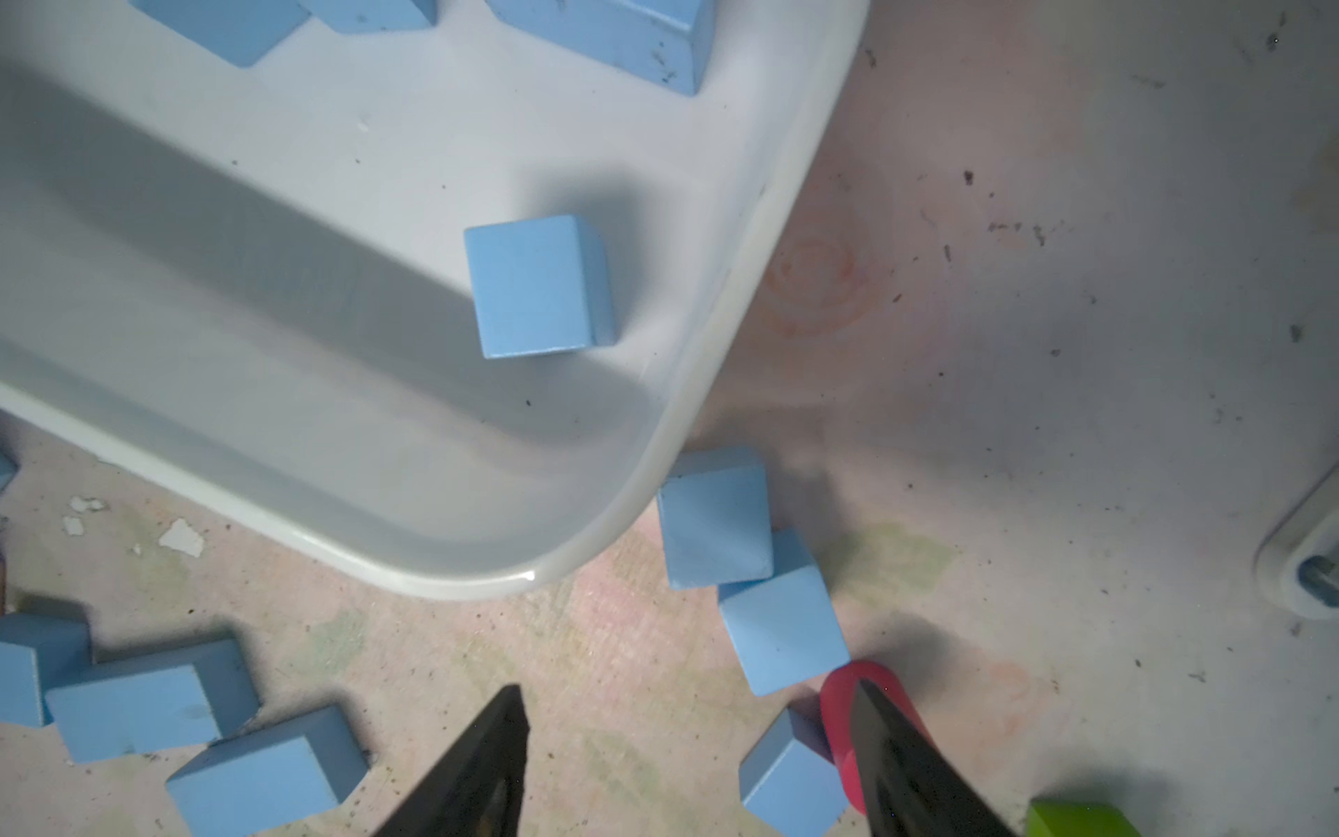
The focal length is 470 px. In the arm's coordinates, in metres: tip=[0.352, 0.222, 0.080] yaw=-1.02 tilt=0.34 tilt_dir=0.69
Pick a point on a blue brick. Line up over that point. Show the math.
Blue brick: pixel (778, 614)
Where the gripper would land: (689, 567)
Offset right in the image ≈ 0.025 m
Offset up in the image ≈ 0.000 m
Image right, in the arm's axes = (cos(yaw), sin(yaw)) = (cos(-1.02), sin(-1.02)) = (0.523, -0.852)
Image up, in the arm's axes = (-sin(yaw), cos(yaw)) = (0.852, 0.523)
Move = offset right * image right + offset up * image up = 0.025 * (0.523, -0.852) + 0.000 * (0.852, 0.523) = (0.013, -0.021) m
New position = tip + move = (0.352, 0.222) + (0.013, -0.021) = (0.365, 0.201) m
Length of the move = sqrt(0.013^2 + (-0.021)^2) = 0.025 m
Already lined up (within 0.02 m)? 0.025 >= 0.02, so no
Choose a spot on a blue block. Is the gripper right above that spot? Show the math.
Blue block: pixel (281, 774)
Where the gripper would land: (689, 567)
Offset right in the image ≈ -0.144 m
Offset up in the image ≈ -0.071 m
Image right, in the arm's axes = (cos(yaw), sin(yaw)) = (cos(-1.02), sin(-1.02)) = (0.523, -0.852)
Image up, in the arm's axes = (-sin(yaw), cos(yaw)) = (0.852, 0.523)
Move = offset right * image right + offset up * image up = -0.144 * (0.523, -0.852) + (-0.071) * (0.852, 0.523) = (-0.136, 0.086) m
New position = tip + move = (0.352, 0.222) + (-0.136, 0.086) = (0.216, 0.308) m
Length of the move = sqrt((-0.136)^2 + 0.086^2) = 0.161 m
Lined up (within 0.02 m)? 0.161 >= 0.02, so no
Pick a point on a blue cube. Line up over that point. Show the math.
Blue cube: pixel (792, 794)
Where the gripper would land: (689, 567)
Offset right in the image ≈ 0.034 m
Offset up in the image ≈ -0.067 m
Image right, in the arm's axes = (cos(yaw), sin(yaw)) = (cos(-1.02), sin(-1.02)) = (0.523, -0.852)
Image up, in the arm's axes = (-sin(yaw), cos(yaw)) = (0.852, 0.523)
Move = offset right * image right + offset up * image up = 0.034 * (0.523, -0.852) + (-0.067) * (0.852, 0.523) = (-0.039, -0.064) m
New position = tip + move = (0.352, 0.222) + (-0.039, -0.064) = (0.313, 0.158) m
Length of the move = sqrt((-0.039)^2 + (-0.064)^2) = 0.075 m
Already lined up (within 0.02 m)? 0.075 >= 0.02, so no
